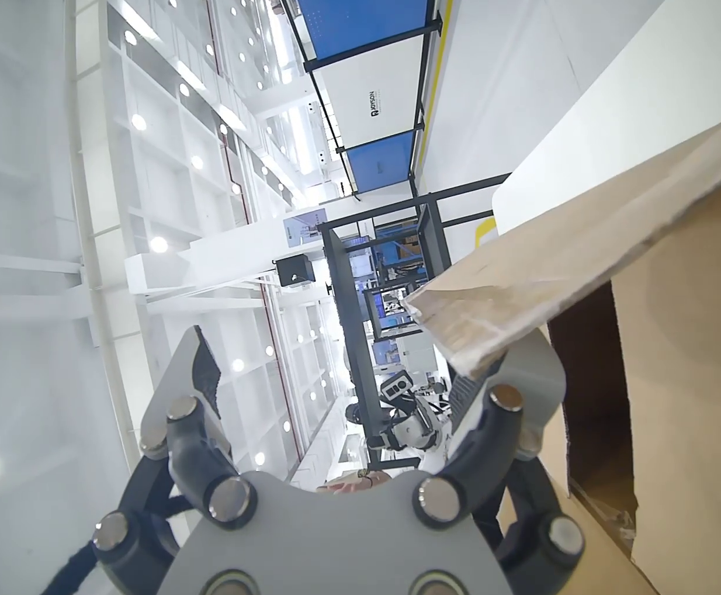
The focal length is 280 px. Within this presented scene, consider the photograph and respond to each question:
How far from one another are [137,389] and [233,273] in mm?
1712

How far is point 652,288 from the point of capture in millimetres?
116

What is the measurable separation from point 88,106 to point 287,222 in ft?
8.122

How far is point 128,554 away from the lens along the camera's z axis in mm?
54

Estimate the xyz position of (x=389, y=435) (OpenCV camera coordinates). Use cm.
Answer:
(5.2, 26.1, 52.6)

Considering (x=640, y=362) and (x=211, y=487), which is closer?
(x=211, y=487)

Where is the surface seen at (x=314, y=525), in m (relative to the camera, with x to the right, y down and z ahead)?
(-0.009, 0.046, 0.055)

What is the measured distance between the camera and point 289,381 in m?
5.313

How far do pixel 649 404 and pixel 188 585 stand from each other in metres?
0.195

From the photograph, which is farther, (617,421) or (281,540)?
(617,421)

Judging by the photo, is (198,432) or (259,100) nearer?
(198,432)

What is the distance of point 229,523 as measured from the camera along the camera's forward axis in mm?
52

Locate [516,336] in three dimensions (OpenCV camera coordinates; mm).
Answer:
(44, 12, 81)

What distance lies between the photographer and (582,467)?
256 millimetres

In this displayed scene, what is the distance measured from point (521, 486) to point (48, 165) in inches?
168.44

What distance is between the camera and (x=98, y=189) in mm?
2716

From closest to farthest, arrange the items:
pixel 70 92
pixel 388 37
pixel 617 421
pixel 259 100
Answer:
pixel 617 421 < pixel 388 37 < pixel 70 92 < pixel 259 100

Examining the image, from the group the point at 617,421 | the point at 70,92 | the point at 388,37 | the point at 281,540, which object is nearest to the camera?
the point at 281,540

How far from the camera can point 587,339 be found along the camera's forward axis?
308mm

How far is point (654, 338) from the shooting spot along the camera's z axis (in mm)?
121

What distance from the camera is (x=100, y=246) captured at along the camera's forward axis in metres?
2.774

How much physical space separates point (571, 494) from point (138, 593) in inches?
12.35

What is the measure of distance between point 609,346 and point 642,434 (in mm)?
209
